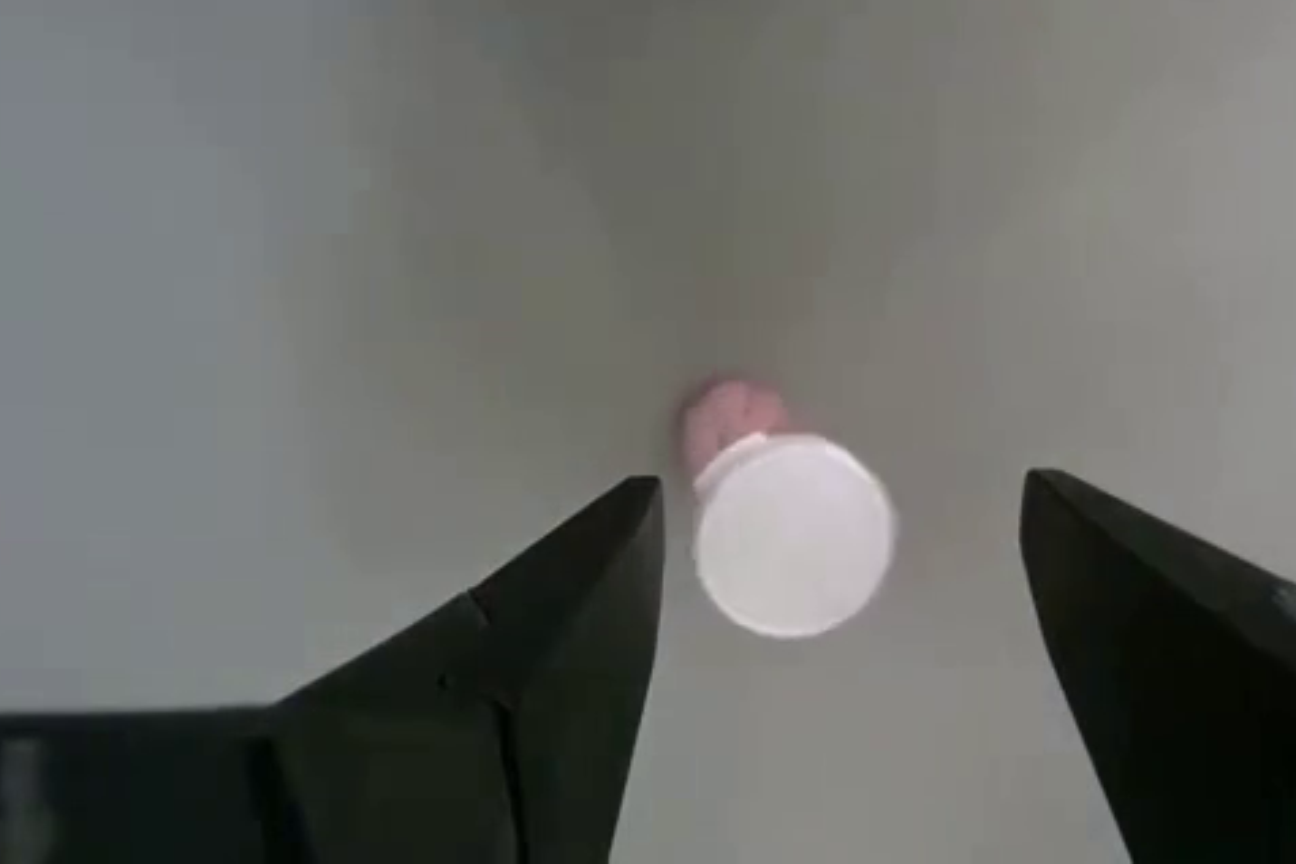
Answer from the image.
How wide is the white cap, so I know how far to open the claw? Reply in plain English. Answer: The white cap has a width of 0.027 m.
